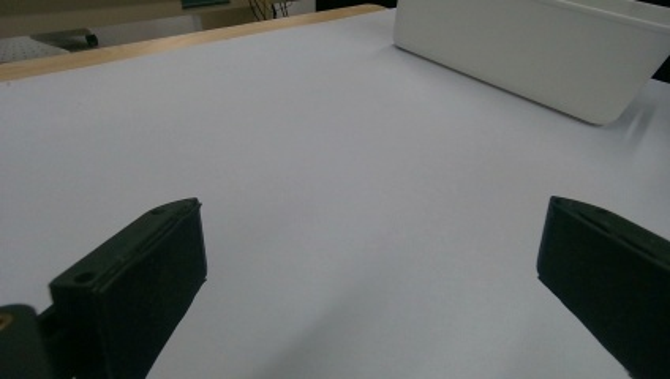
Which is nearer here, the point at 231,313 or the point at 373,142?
the point at 231,313

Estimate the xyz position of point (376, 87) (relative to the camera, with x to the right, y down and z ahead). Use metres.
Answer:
(0.042, -0.104, 0.349)

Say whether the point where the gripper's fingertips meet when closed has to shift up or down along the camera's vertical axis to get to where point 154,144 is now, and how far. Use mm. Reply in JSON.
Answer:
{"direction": "up", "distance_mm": 40}

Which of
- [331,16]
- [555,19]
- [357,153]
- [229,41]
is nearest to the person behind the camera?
[357,153]

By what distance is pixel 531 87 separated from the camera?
0.35 m

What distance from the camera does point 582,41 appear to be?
0.30 m

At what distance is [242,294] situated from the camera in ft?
0.54

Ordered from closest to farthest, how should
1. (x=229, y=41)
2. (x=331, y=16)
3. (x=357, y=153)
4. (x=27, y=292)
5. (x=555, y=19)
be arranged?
1. (x=27, y=292)
2. (x=357, y=153)
3. (x=555, y=19)
4. (x=229, y=41)
5. (x=331, y=16)

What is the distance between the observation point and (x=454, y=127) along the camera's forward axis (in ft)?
1.00

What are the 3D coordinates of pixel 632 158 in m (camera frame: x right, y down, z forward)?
(0.257, -0.027, 0.294)

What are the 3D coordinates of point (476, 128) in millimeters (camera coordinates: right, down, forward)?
(126, -55, 307)

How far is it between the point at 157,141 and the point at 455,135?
238 millimetres

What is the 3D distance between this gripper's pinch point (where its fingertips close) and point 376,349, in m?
0.07

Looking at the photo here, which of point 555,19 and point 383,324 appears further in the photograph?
point 555,19

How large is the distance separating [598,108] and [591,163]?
0.08 m

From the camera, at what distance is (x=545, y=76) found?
1.106ft

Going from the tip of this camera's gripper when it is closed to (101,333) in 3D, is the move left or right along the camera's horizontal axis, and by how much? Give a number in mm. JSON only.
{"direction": "left", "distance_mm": 48}

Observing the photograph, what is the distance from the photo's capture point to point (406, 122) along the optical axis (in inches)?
11.91

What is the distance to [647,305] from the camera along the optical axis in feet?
0.20

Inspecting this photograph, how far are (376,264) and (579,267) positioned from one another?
0.12 meters

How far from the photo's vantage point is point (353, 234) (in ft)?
0.65

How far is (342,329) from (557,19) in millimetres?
333

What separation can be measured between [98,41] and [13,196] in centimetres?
212.0

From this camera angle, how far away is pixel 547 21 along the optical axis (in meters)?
0.32

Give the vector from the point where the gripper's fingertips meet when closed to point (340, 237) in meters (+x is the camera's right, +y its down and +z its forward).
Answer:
(-0.007, 0.020, 0.083)

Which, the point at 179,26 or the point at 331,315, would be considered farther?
the point at 179,26

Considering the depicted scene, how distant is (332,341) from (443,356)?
0.05 meters
